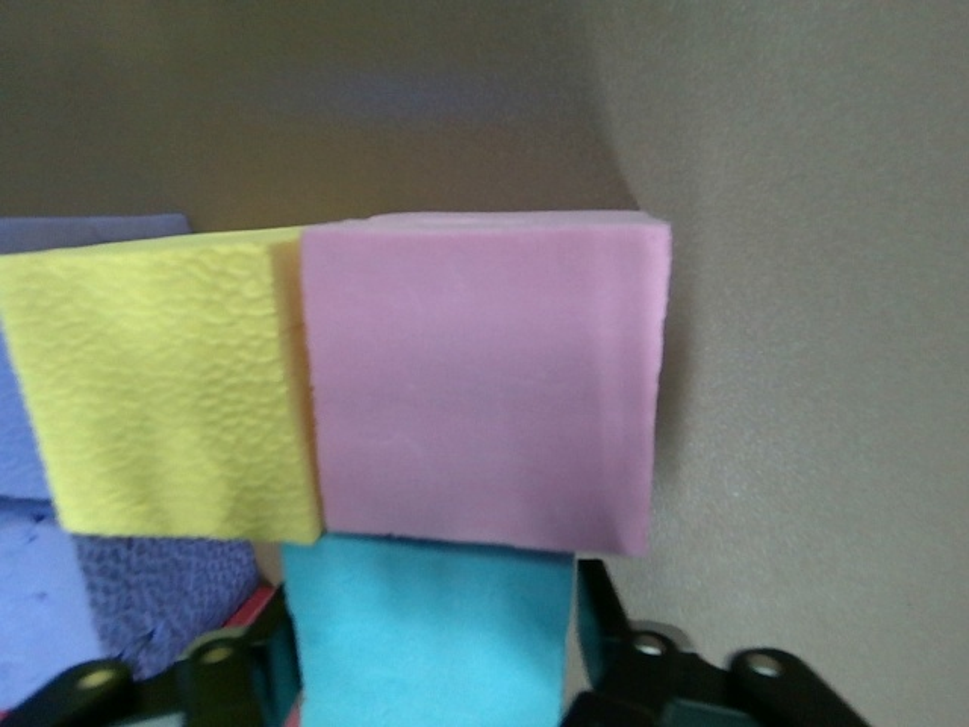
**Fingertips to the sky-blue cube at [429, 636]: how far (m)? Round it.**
0.05

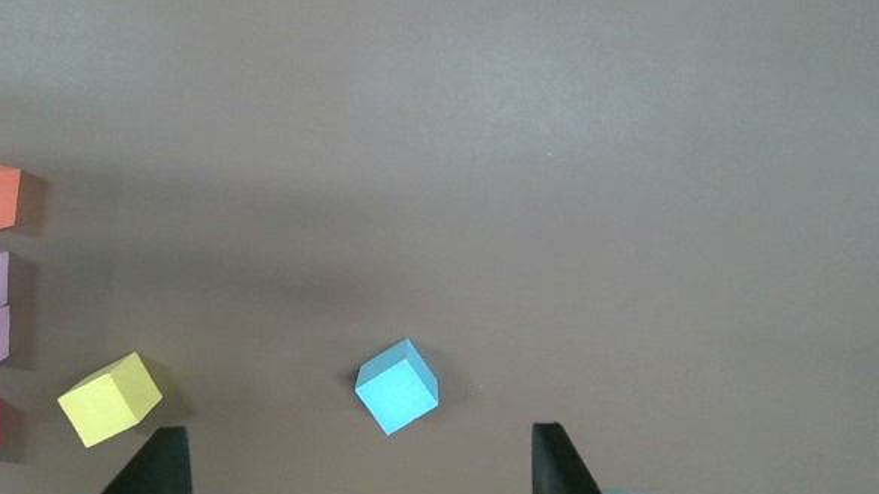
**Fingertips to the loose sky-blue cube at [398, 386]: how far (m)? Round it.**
0.42

